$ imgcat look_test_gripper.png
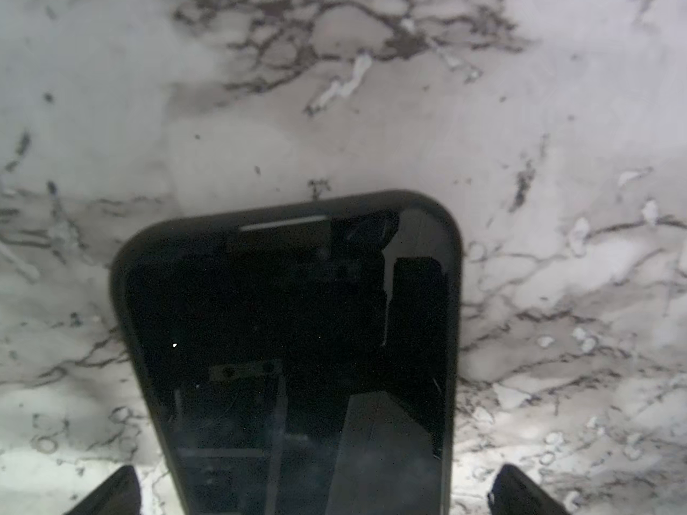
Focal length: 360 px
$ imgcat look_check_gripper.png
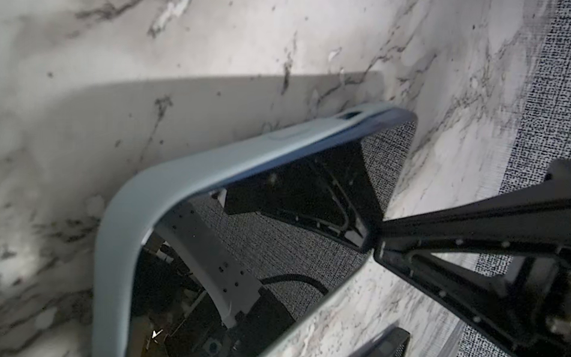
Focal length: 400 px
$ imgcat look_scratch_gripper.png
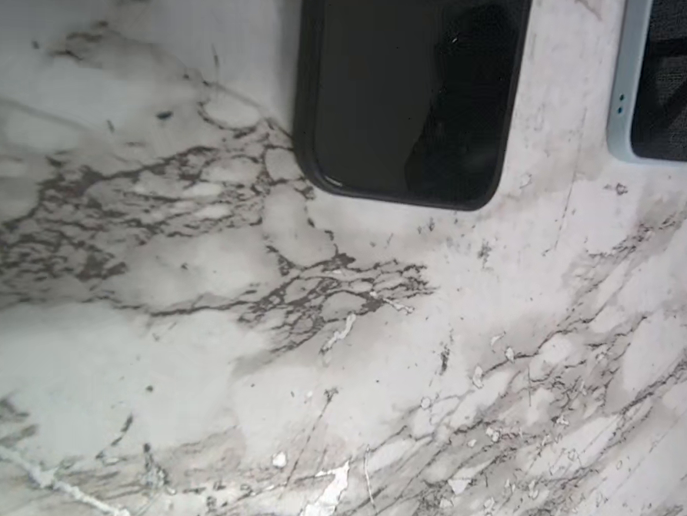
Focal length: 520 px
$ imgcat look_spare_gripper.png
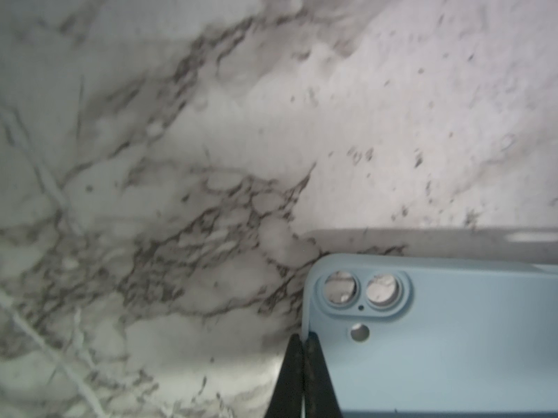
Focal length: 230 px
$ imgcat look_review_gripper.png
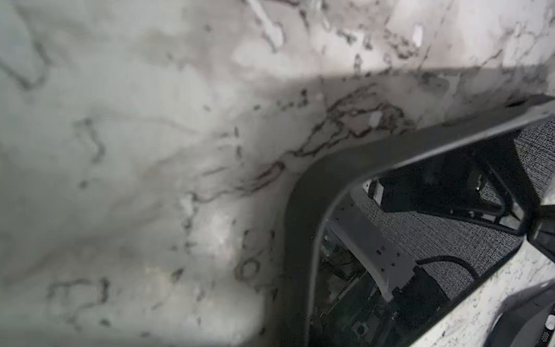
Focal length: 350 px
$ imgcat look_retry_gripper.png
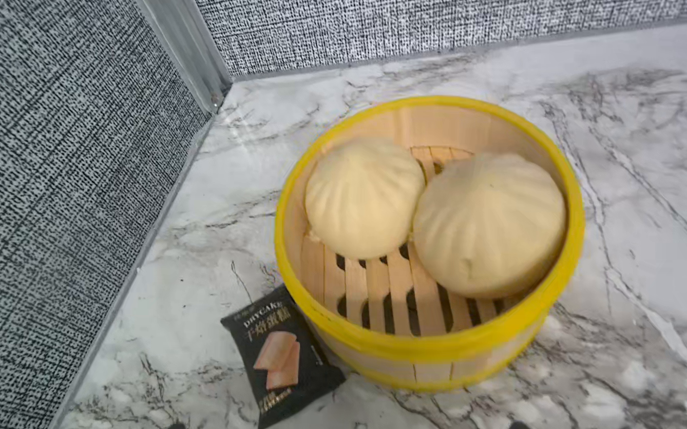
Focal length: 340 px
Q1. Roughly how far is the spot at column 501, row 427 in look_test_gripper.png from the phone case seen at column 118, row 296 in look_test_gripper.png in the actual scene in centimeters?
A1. My estimate is 11.4cm.

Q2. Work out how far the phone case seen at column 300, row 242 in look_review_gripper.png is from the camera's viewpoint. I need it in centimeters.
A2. Estimated at 7.7cm.

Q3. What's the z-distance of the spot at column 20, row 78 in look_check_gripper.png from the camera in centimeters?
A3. I'd say 5.8cm.

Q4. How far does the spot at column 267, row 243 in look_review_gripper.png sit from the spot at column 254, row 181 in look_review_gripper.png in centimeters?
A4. Around 1.5cm, point to point.

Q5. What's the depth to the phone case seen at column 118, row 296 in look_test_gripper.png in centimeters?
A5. Its depth is about 7.7cm.

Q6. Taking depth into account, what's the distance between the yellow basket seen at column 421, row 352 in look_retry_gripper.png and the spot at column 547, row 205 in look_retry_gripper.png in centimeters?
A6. Around 8.8cm.

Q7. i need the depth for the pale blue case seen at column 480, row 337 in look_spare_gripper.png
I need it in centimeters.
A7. Roughly 9.2cm from the viewpoint.

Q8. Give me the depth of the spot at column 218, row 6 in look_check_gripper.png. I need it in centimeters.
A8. I'd say 9.3cm.

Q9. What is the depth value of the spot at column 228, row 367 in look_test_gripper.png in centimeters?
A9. Estimated at 8.5cm.

